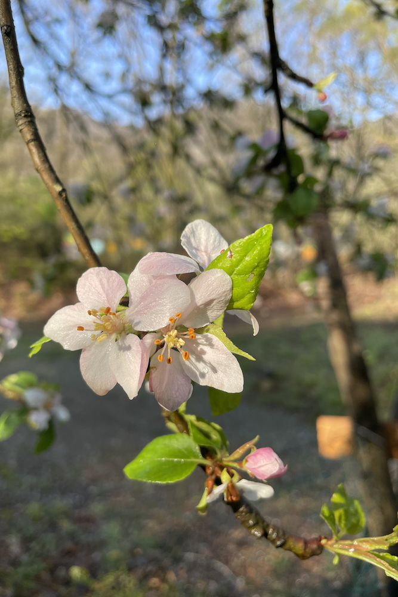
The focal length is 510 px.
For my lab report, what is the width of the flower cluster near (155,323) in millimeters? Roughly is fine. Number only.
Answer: 63
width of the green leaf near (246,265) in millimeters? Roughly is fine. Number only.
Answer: 17
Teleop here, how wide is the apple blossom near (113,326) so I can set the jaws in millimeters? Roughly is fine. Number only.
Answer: 43
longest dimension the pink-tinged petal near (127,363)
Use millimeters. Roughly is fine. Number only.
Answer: 23
